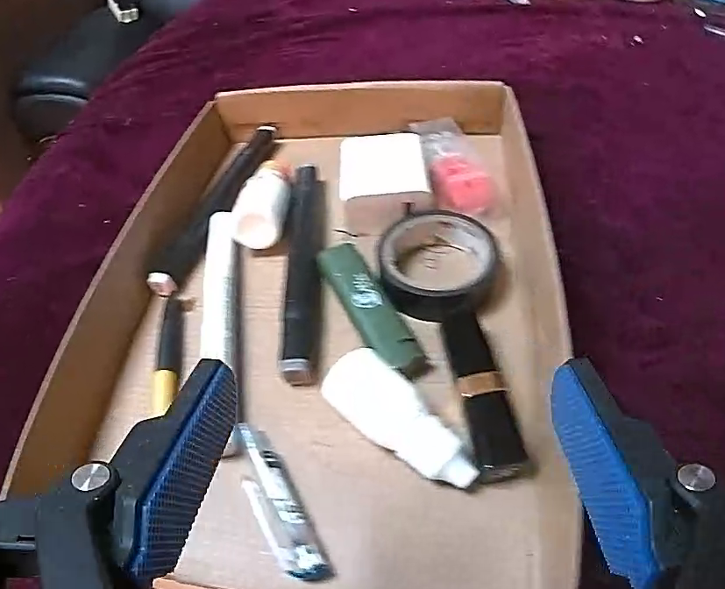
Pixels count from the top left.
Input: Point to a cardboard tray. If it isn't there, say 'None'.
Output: column 527, row 199
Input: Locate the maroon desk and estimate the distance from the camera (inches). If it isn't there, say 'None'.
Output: column 693, row 164, 11.6 inches
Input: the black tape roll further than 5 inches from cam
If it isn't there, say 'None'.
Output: Yep.
